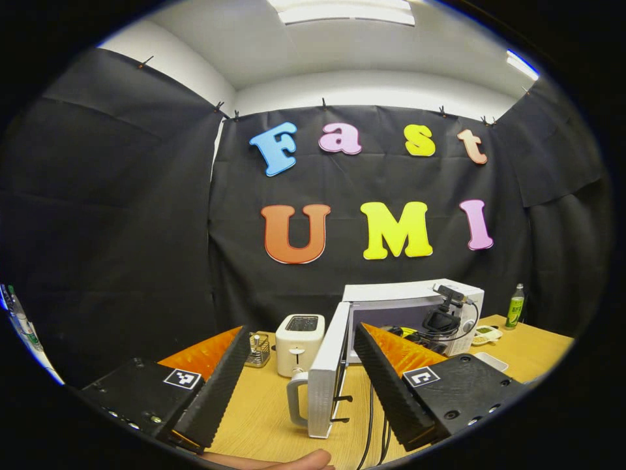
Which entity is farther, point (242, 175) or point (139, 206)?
point (242, 175)

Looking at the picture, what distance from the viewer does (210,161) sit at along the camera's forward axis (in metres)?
0.874

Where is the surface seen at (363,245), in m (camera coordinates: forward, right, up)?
(0.864, 0.215, -0.051)

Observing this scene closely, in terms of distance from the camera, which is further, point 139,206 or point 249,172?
point 249,172

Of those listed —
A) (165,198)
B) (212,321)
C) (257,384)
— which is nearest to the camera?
(257,384)

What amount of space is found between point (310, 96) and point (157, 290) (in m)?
1.897

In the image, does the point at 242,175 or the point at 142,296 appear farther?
the point at 242,175

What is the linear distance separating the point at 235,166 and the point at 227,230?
37.1 cm

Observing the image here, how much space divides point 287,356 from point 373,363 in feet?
1.280

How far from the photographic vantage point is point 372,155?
92.4cm

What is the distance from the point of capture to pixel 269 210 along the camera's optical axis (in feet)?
2.973

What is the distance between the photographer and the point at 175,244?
0.694m

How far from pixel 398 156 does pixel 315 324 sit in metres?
0.919

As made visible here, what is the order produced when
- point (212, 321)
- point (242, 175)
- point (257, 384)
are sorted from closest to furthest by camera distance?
point (257, 384)
point (212, 321)
point (242, 175)

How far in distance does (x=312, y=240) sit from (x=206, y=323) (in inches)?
24.99

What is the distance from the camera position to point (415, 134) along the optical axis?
3.011ft

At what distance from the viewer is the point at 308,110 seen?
995 millimetres

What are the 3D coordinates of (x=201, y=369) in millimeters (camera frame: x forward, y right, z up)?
(75, -56, -79)

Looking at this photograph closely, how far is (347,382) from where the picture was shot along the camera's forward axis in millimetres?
375

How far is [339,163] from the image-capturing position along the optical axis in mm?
934

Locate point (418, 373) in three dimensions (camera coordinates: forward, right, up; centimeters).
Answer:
(6.5, 4.9, -7.1)

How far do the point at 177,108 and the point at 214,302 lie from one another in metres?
1.068

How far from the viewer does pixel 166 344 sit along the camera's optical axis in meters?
0.557
